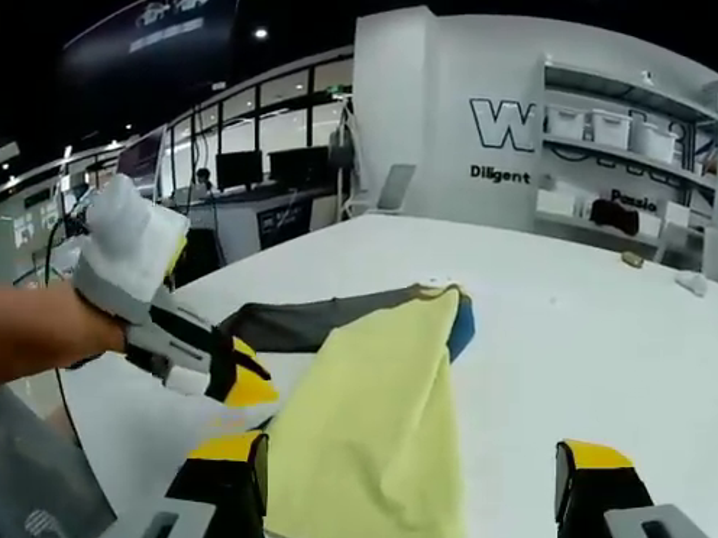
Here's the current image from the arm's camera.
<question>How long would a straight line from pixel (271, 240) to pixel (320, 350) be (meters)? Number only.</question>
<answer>2.10</answer>
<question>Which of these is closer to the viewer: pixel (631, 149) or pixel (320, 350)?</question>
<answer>pixel (320, 350)</answer>
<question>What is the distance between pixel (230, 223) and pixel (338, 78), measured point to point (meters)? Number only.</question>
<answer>2.34</answer>
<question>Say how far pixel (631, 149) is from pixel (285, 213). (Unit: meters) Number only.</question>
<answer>2.64</answer>
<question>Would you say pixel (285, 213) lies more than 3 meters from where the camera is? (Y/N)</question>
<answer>N</answer>
